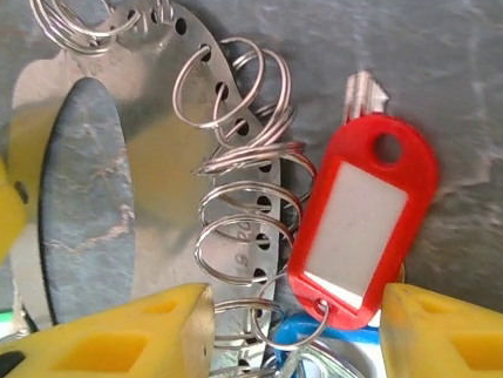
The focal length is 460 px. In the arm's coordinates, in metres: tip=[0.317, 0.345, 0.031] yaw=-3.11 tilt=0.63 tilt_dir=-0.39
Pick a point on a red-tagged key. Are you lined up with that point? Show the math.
Red-tagged key: at (372, 194)
Where the gripper would land if it went straight down: (313, 292)
Error right in the image ≈ 0.011 m
Error up in the image ≈ 0.024 m
Image right, in the arm's axes = (cos(yaw), sin(yaw)) = (cos(-3.11), sin(-3.11)) = (-1.000, -0.032)
Image up, in the arm's axes = (-sin(yaw), cos(yaw)) = (0.032, -1.000)
Move = error right × image right + error up × image up = 0.011 × (-1.000, -0.032) + 0.024 × (0.032, -1.000) = (-0.010, -0.024) m
Goal = tip + move = (0.317, 0.345) + (-0.010, -0.024) = (0.307, 0.321) m
Distance to move = √((-0.010)² + (-0.024)²) = 0.026 m
Lined up (within 0.02 m)? 0.026 ≥ 0.02, so no
